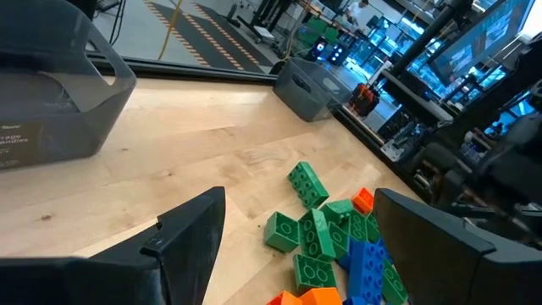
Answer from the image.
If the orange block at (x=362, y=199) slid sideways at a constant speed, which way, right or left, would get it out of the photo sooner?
Right.
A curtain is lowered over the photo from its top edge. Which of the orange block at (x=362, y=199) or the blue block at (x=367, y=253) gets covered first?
The orange block.
